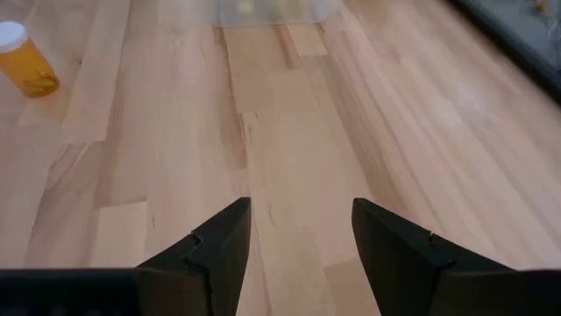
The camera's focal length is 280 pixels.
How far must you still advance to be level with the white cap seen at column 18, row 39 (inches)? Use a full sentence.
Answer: The forward distance from the fingertips along the tool axis to the white cap seen at column 18, row 39 is 8.3 inches.
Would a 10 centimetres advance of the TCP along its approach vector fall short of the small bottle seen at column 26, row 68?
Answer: Yes.
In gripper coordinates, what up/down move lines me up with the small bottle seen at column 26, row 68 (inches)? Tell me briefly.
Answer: Shift 1.6 inches up.
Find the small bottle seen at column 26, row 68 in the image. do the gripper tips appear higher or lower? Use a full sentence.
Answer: In the image, the gripper tips appear lower than the small bottle seen at column 26, row 68.
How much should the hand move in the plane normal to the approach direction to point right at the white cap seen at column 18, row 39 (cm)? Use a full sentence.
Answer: It's 27.2 centimetres to the left and 6.9 centimetres up in the gripper's frame.
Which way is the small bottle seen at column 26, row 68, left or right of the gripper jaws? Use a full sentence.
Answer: With the gripper as reference, the small bottle seen at column 26, row 68 sits to the left.
